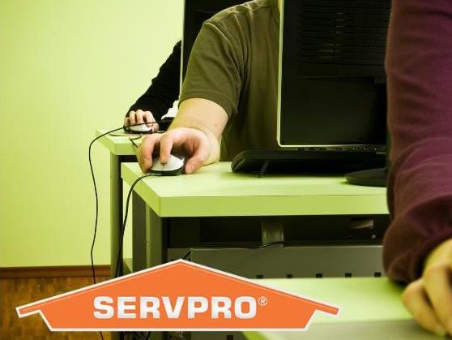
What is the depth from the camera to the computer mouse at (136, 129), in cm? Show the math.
Edge pixels: (124, 129), (151, 128)
True size parallel to the image plane ≈ 9.1 cm
Size in the image = √((151 − 124)² + (129 − 128)²) = 27 px
Focal length ≈ 860 px
Depth = focal length × true size / size in the image = 860 × 9.1 / 27 = 289.9 cm
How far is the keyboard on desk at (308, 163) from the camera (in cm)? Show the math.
Edge pixels: (231, 162), (386, 161)
True size parallel to the image plane ≈ 27.3 cm
Size in the image = √((386 − 231)² + (162 − 161)²) = 155 px
Depth = focal length × true size / size in the image = 860 × 27.3 / 155 = 151.5 cm
